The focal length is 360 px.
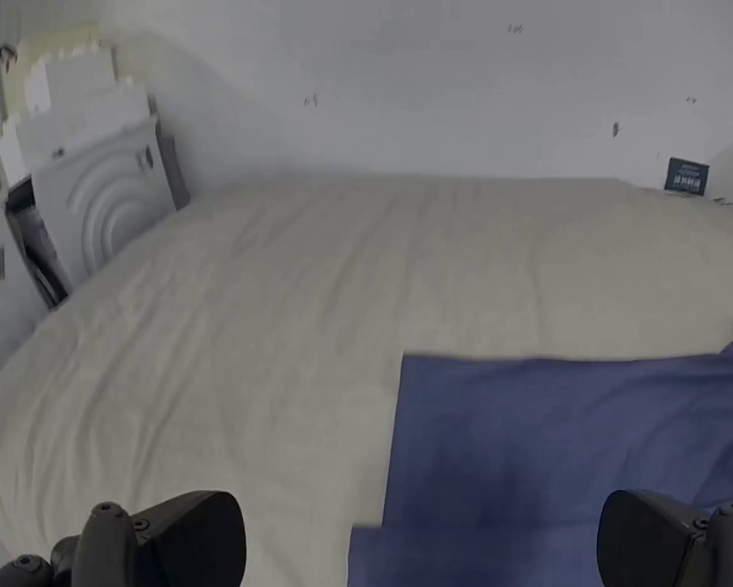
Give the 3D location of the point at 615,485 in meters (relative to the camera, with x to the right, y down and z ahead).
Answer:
(0.221, 0.173, 0.235)

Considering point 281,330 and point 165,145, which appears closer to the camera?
point 281,330

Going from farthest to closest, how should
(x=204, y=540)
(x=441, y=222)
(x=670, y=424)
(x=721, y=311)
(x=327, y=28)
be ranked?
(x=327, y=28) → (x=441, y=222) → (x=721, y=311) → (x=670, y=424) → (x=204, y=540)

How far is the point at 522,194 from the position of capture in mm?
832

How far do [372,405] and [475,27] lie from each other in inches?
41.77

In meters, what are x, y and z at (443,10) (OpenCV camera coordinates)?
(0.187, -0.842, 0.827)

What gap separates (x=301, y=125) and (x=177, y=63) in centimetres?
60.5

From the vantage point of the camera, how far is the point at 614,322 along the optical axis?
404mm

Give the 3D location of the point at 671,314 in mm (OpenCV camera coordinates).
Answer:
(447, 22, 394)

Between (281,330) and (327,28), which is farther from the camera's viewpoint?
(327,28)

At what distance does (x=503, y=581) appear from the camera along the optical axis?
19.8 cm

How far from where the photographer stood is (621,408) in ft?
0.969

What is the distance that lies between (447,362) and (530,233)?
38.0cm

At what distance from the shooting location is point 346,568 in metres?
0.230

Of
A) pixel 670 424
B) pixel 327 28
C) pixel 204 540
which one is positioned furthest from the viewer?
pixel 327 28

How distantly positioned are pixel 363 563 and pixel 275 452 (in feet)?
0.477

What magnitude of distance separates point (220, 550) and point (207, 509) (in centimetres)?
1.2

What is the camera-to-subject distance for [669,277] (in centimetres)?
46.8

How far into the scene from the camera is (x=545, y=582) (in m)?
0.187

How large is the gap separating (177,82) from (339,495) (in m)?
1.494

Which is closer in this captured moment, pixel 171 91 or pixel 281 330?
pixel 281 330

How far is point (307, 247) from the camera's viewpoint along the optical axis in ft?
2.282

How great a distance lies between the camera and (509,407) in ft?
1.087
